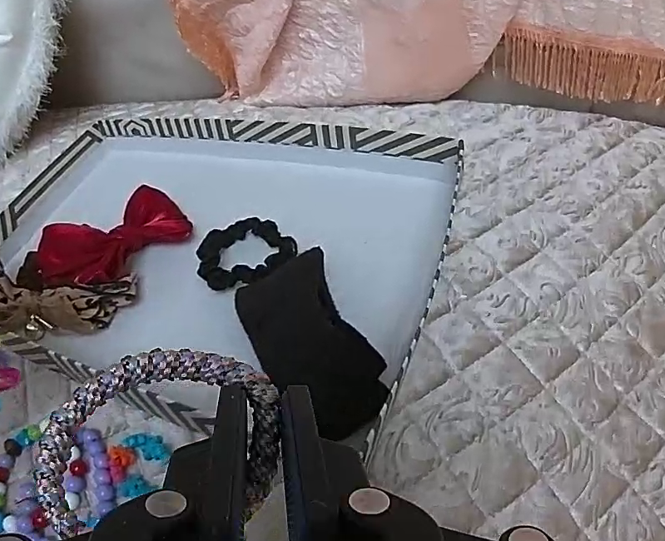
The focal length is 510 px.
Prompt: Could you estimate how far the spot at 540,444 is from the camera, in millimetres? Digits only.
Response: 220

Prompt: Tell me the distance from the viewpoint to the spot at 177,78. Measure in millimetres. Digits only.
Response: 554

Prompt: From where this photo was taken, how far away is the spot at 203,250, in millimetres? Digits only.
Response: 320

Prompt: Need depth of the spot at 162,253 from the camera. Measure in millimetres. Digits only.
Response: 338

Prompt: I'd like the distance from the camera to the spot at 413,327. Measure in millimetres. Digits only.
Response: 273

